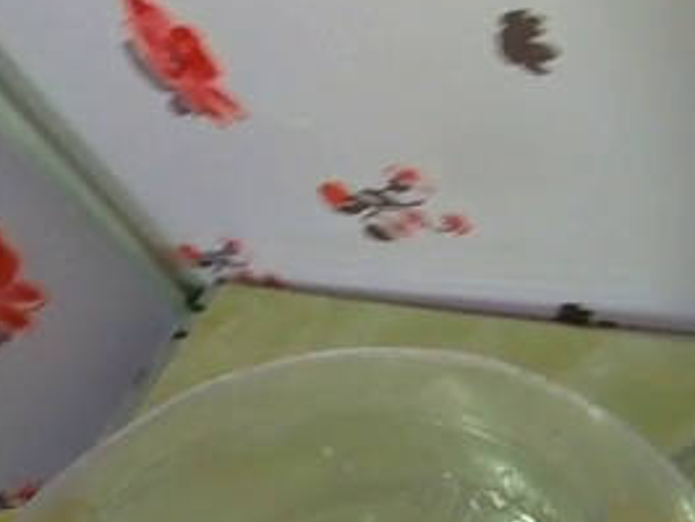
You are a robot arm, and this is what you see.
**Please determine how far apart point x=385, y=165 and point x=92, y=301 are. Give it in centimetres. Tell me briefly.**
From point x=385, y=165 to point x=92, y=301 it is 36.2 centimeters.

**I'm trying to figure out if point x=265, y=340 or point x=380, y=471 is closer to the camera. Which? Tell me briefly.**
Out of point x=265, y=340 and point x=380, y=471, closest to the camera is point x=380, y=471.

**Say whether point x=343, y=442 is located less than 5 centimeters from the camera that shot this. Write 1 for yes and 0 for no.**
0

**Is point x=385, y=165 more remote from the camera than point x=92, y=301? Write 1 for yes and 0 for no.**
0

**farther from camera: point x=628, y=181 or point x=228, y=191? Tell me briefly.**
Of point x=628, y=181 and point x=228, y=191, the more distant from the viewpoint is point x=228, y=191.

**Straight-line distance, point x=343, y=442 to point x=228, y=191 in centimetres? Tell me briefly.**
Point x=343, y=442 and point x=228, y=191 sit about 70.1 centimeters from each other.

